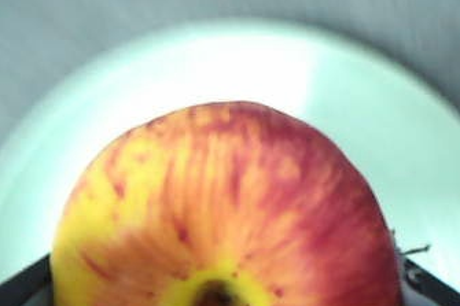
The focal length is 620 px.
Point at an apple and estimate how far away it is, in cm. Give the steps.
Location: (223, 258)
Edge pixels: (54, 294), (395, 264)
Size in the image = sqrt((395 - 54)^2 + (294 - 264)^2) = 342 px
Real size: about 6.5 cm
Depth = focal length * real size / size in the image = 620 * 6.5 / 342 = 11.8 cm
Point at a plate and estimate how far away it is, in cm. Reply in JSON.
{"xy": [442, 190], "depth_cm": 23.0}
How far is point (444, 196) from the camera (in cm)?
23.0
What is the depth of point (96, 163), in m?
0.12
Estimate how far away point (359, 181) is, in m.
0.12
